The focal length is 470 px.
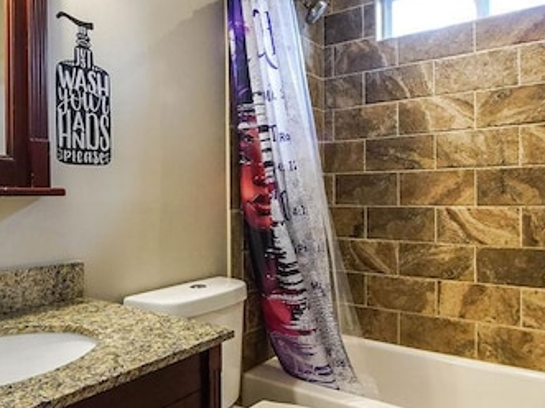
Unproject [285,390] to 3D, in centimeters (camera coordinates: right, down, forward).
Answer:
(4, 72, 184)

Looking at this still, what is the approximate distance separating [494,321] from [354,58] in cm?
143

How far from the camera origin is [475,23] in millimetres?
2149

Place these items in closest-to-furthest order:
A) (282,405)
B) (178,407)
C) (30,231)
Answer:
(178,407) → (30,231) → (282,405)

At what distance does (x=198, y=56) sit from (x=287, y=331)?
1.15 meters

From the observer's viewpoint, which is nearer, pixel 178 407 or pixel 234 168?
pixel 178 407

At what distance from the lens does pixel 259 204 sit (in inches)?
73.5

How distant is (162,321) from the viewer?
117 cm

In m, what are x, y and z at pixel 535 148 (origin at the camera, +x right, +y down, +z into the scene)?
(1.09, -0.23, 2.05)

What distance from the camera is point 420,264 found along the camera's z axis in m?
2.33

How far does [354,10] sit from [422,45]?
426 mm

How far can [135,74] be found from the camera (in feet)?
5.18

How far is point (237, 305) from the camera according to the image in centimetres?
171

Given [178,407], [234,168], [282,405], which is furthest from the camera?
[234,168]

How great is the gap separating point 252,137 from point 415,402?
1.45 m

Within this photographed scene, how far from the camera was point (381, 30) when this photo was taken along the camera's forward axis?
243 centimetres

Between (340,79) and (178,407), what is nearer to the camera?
(178,407)

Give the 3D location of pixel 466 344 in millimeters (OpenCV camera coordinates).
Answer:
(878, 641, 2234)

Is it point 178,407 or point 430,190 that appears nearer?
point 178,407

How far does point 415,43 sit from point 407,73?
140 millimetres

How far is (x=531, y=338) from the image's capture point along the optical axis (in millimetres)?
2095

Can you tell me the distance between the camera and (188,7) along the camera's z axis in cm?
178

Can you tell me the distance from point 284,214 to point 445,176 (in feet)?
2.89
